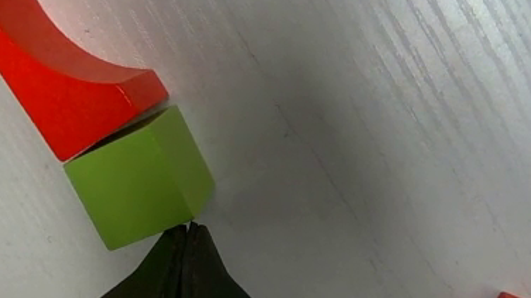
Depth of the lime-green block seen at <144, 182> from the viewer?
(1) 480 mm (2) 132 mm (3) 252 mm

2

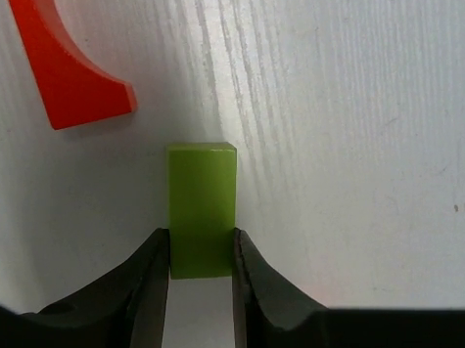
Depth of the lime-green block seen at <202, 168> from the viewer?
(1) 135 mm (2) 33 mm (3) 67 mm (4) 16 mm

1

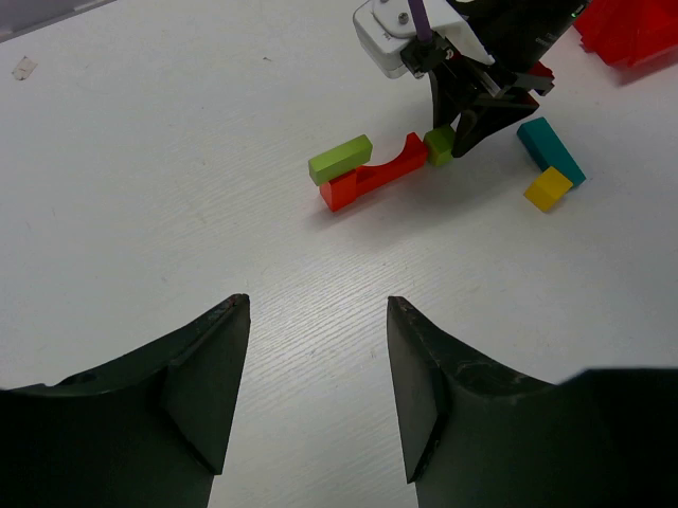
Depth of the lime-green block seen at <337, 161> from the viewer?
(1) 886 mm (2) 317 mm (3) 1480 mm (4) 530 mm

2

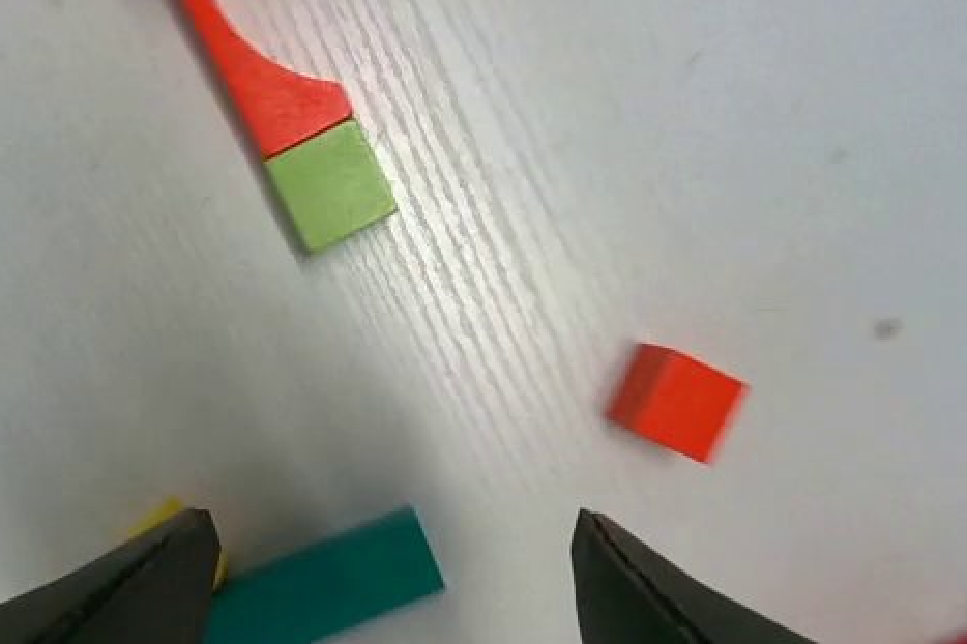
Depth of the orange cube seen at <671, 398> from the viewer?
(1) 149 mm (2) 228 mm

2

